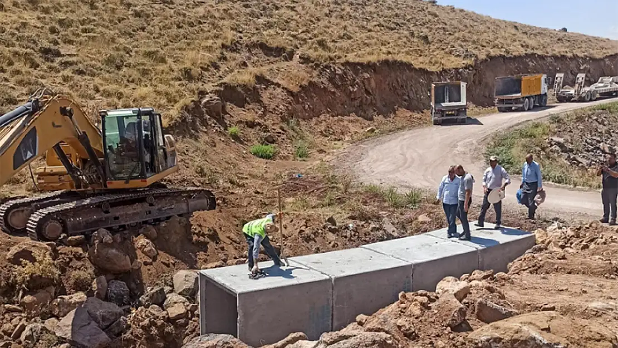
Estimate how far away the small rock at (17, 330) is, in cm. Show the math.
Endpoints: (24, 321), (13, 340)
Real span ~ 36.3 cm
Span in pixels = sqrt((24 - 13)**2 + (340 - 321)**2) = 22 px
Focal length ~ 580 px
Depth = focal length * real span / span in pixels = 580 * 36.3 / 22 = 957.0 cm
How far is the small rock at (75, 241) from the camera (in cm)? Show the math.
Endpoints: (65, 242), (85, 240)
Real span ~ 41.4 cm
Span in pixels = sqrt((85 - 65)**2 + (242 - 240)**2) = 20 px
Depth = focal length * real span / span in pixels = 580 * 41.4 / 20 = 1200.6 cm
